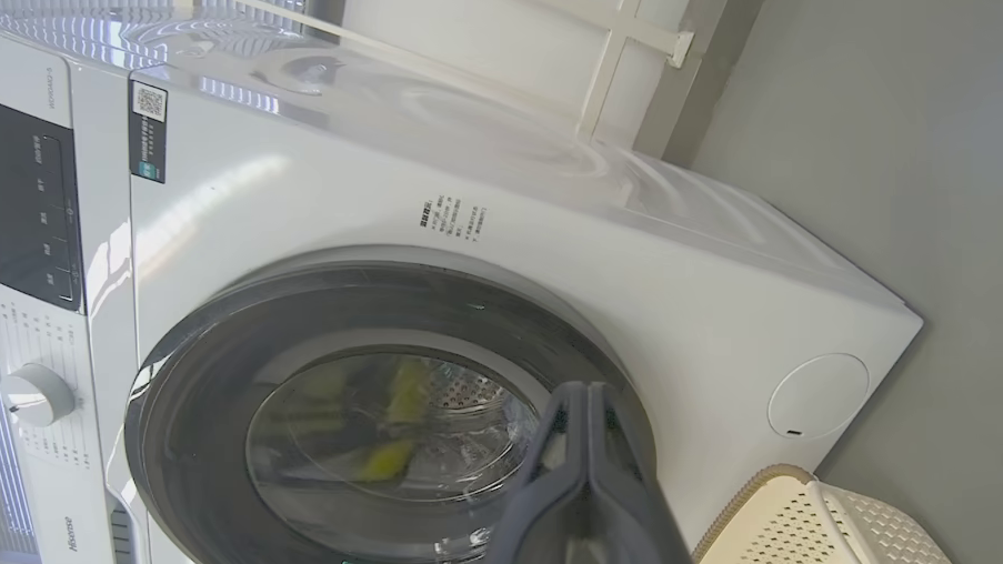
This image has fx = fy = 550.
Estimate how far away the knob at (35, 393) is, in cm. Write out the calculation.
Physical span ≈ 5.2 cm
Edges: (21, 368), (53, 422)
Apparent span = √((53 - 21)² + (422 - 368)²) = 63 px
Distance from the camera = focal length × physical span / apparent span = 550 × 5.2 / 63 = 45.4 cm
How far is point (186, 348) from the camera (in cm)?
39.6
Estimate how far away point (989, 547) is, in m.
0.426
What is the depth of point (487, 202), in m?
0.406
